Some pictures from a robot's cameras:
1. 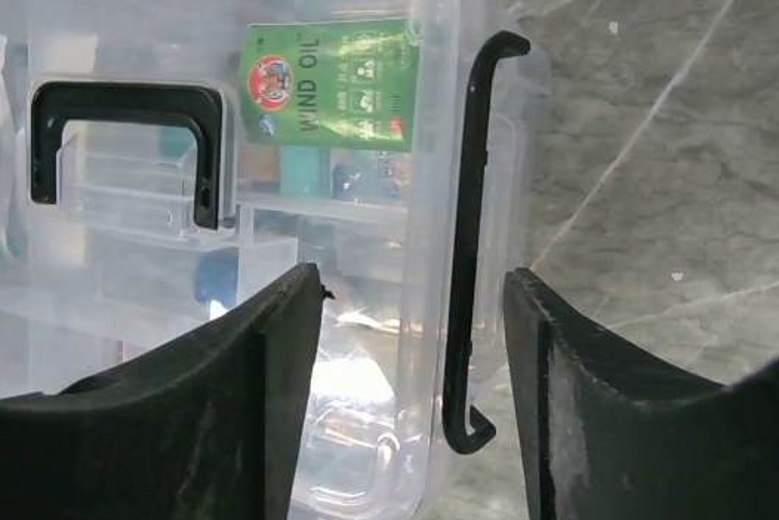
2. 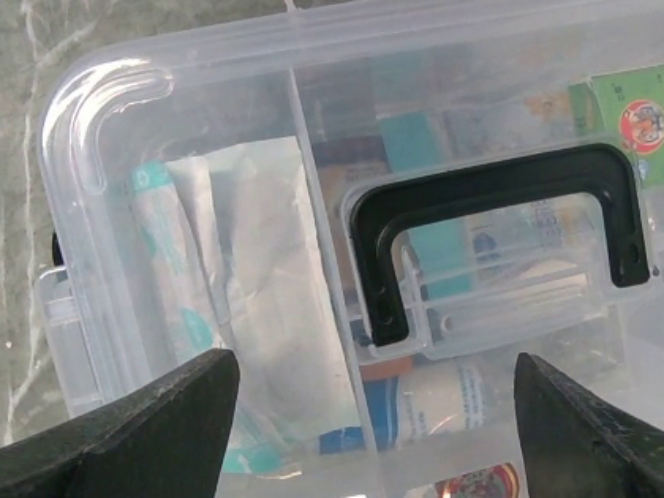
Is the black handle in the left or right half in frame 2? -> right
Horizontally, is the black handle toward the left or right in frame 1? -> left
